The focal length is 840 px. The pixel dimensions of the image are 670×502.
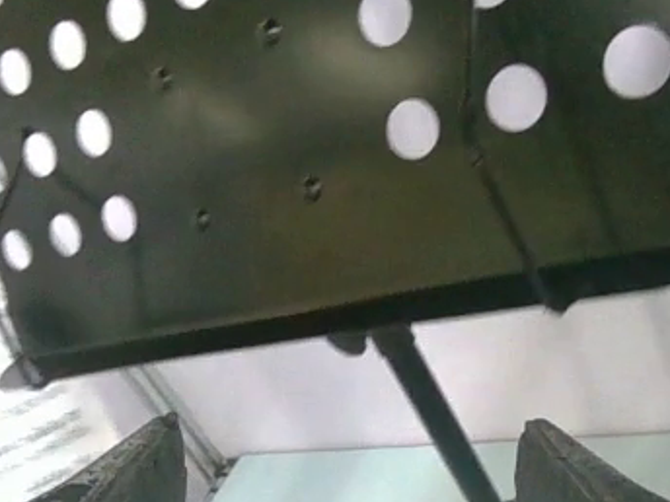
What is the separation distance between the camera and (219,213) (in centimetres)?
39.1

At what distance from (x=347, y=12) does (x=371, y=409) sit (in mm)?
729

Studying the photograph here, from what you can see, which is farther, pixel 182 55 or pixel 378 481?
pixel 378 481

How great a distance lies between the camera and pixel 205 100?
38.6 centimetres

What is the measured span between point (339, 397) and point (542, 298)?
740 mm

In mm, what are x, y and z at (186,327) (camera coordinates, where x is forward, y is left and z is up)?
(406, 72, -38)

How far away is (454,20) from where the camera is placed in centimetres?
31.1

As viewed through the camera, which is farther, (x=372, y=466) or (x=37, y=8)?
(x=372, y=466)

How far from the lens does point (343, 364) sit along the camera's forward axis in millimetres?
981

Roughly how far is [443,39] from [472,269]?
8.5 cm

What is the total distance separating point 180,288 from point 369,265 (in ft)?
0.36

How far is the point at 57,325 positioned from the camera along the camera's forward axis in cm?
46.3

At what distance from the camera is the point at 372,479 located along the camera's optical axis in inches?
38.85

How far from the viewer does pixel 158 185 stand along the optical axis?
0.41 m

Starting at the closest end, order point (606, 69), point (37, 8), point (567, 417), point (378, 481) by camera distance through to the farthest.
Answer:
point (606, 69)
point (37, 8)
point (567, 417)
point (378, 481)

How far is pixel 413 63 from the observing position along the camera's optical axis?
1.063ft

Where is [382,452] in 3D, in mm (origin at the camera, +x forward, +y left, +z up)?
(1023, -60, -250)

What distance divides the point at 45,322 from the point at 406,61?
261 mm

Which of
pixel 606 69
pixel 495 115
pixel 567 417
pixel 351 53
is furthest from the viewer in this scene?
pixel 567 417

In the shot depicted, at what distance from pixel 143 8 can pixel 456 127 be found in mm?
166

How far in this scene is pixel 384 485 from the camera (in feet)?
3.18

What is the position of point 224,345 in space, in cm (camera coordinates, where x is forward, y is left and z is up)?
(39.4, 5.1, -4.5)

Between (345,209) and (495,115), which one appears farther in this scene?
(345,209)
